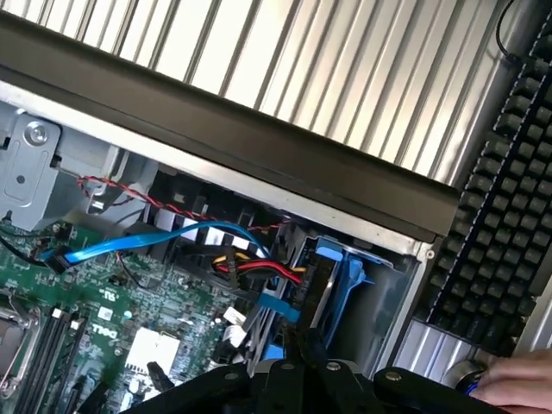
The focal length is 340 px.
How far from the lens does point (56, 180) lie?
0.852 ft

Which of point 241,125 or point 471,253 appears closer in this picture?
point 241,125

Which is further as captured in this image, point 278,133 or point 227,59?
point 227,59

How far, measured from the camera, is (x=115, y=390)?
0.35 metres

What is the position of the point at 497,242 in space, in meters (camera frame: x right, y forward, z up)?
(0.226, 0.343, -0.032)

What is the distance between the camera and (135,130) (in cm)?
19.1

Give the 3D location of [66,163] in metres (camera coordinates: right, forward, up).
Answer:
(-0.161, 0.260, 0.037)

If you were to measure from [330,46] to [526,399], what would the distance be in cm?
37.4

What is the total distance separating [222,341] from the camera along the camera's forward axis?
0.30m

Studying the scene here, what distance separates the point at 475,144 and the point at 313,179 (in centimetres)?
26.1

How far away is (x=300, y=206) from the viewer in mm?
195

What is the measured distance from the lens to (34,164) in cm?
25.7

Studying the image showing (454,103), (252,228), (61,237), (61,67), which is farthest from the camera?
(454,103)

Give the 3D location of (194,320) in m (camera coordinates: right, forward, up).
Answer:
(-0.084, 0.351, -0.114)

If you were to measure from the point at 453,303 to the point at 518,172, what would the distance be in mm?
145

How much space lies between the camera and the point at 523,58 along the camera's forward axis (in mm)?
341

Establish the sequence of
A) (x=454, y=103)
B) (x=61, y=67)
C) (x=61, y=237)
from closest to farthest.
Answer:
1. (x=61, y=67)
2. (x=61, y=237)
3. (x=454, y=103)

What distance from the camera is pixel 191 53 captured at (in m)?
0.36

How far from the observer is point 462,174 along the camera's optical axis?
362 millimetres

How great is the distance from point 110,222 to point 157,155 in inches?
7.65

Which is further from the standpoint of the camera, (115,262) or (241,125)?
(115,262)

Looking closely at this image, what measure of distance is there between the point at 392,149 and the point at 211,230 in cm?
22.0

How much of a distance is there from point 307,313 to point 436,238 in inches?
3.58
